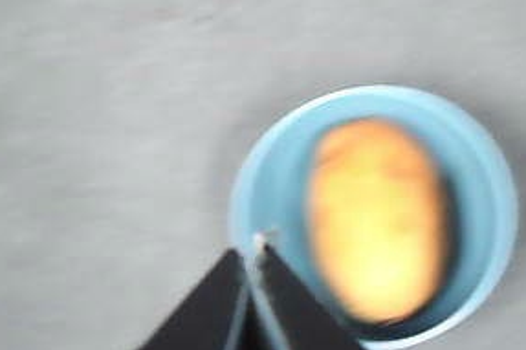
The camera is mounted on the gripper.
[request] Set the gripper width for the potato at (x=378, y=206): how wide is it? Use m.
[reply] I'd put it at 0.062 m.
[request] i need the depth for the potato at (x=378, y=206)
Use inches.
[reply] It's 13.9 in away.
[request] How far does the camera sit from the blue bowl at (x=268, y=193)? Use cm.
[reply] The blue bowl at (x=268, y=193) sits about 39.4 cm away.
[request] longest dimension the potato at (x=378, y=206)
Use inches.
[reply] It comes to about 3.6 in.
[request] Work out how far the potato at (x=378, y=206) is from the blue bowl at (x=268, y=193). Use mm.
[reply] It comes to 62 mm.
